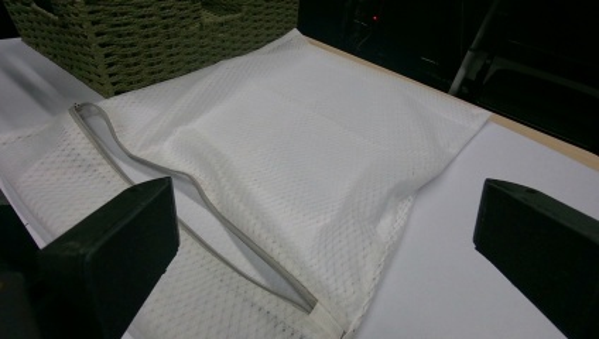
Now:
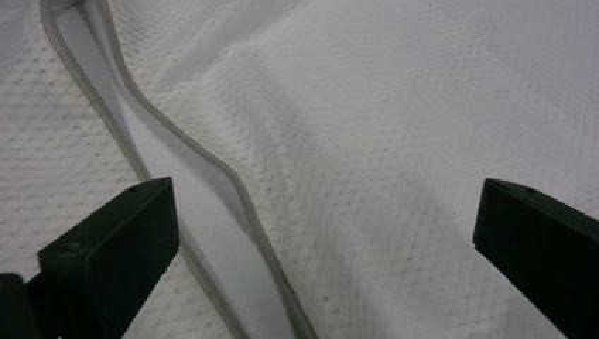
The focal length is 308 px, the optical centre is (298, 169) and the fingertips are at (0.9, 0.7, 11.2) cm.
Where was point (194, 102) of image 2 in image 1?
[161, 154]
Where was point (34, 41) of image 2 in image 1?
[72, 130]
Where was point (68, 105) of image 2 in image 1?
[91, 159]
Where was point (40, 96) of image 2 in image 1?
[76, 156]
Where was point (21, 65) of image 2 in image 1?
[66, 142]
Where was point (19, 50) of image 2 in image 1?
[63, 135]
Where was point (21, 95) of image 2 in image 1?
[66, 156]
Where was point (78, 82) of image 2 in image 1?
[96, 147]
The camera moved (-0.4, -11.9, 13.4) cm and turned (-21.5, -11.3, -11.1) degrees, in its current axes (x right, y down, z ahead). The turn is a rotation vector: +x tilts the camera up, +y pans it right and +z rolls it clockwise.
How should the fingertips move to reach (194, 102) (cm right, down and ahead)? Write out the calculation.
In image 1: (161, 154)
Lens distortion: small
Without the rotation = (161, 154) rotated by (21.5, 11.3, 11.1) degrees = (236, 13)
Shift in y = 13 − 102 = -89 px
Pixels from centre = 13 − 169 = -156 px
Depth = (focal length × move down − pixels from centre × move ahead) / shift = (308 × (-11.9) − (-156) × 13.4) / (-89) = (-3665.2 − (-2090.4)) / (-89) = -1574.8 / (-89) = 17.7 cm
Right of the camera = (x − centre x) × depth / focal length = (194 − 298) × 17.7 / 308 = -6.0 cm
Down from the camera = (y − centre y) × depth / focal length = (102 − 169) × 17.7 / 308 = -3.9 cm
From the fingertips = (right, down, depth) − fingertips = (-6.0, -3.9, 17.7) − (0.9, 0.7, 11.2) = (-6.9, -4.6, 6.5) cm
Is that point where the fingertips would close? no
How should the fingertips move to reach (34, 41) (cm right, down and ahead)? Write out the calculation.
In image 1: (72, 130)
Lens distortion: small
Without the rotation = (72, 130) rotated by (21.5, 11.3, 11.1) degrees = (153, -27)
Shift in x = 153 − 34 = 119 px
Pixels from centre = 153 − 298 = -145 px
Depth = (focal length × move right − pixels from centre × move ahead) / shift = (308 × (-0.4) − (-145) × 13.4) / 119 = (-123.2 − (-1943)) / 119 = 1819.8 / 119 = 15.3 cm
Right of the camera = (x − centre x) × depth / focal length = (34 − 298) × 15.3 / 308 = -13.1 cm
Down from the camera = (y − centre y) × depth / focal length = (41 − 169) × 15.3 / 308 = -6.4 cm
From the fingertips = (right, down, depth) − fingertips = (-13.1, -6.4, 15.3) − (0.9, 0.7, 11.2) = (-14.0, -7.1, 4.1) cm
Is that point where the fingertips would close? no
